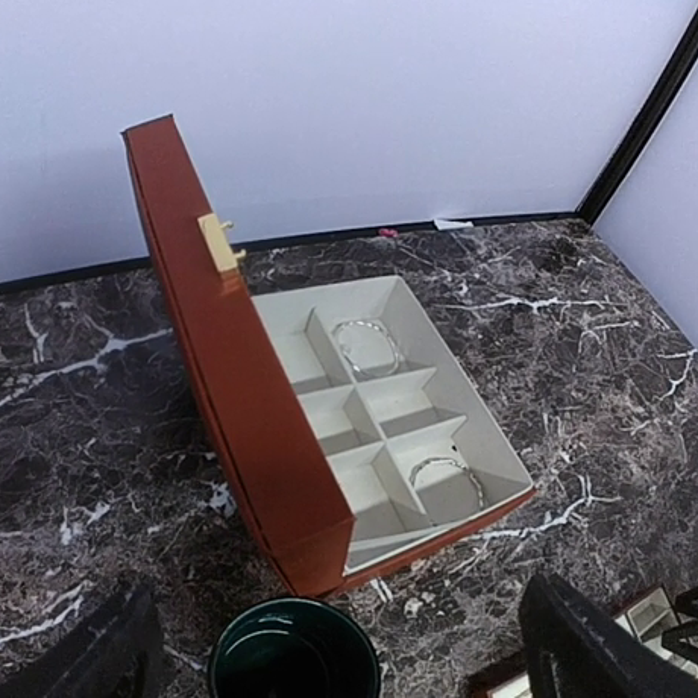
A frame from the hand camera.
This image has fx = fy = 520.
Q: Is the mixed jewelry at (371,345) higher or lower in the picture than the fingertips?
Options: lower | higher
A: higher
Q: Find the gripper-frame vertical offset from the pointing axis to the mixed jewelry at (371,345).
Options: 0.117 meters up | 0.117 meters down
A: 0.117 meters down
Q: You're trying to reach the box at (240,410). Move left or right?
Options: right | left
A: left
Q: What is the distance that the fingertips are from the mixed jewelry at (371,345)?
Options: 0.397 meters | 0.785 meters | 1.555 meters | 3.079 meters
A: 0.397 meters
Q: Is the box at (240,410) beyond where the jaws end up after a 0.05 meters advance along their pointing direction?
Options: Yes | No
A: Yes
